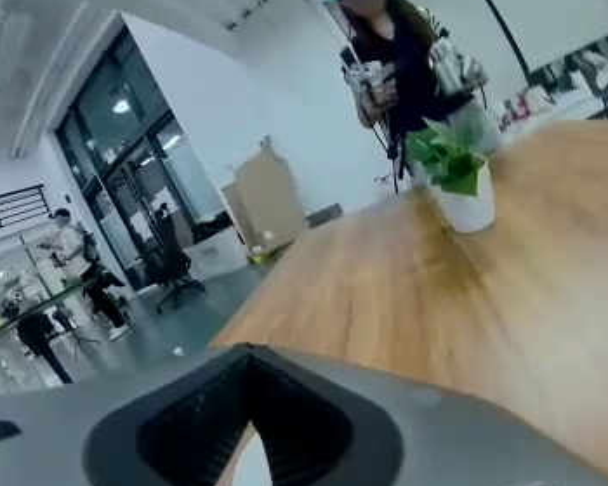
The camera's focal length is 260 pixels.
Input: Find the depth of the plant. Answer in m. Tell me briefly.
Output: Approximately 0.39 metres.
Input: Depth check: which is nearer the camera, point [428, 235] or point [398, 35]? Tell me briefly.
Output: Going with point [428, 235].
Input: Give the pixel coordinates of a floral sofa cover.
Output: I can't see the floral sofa cover here.
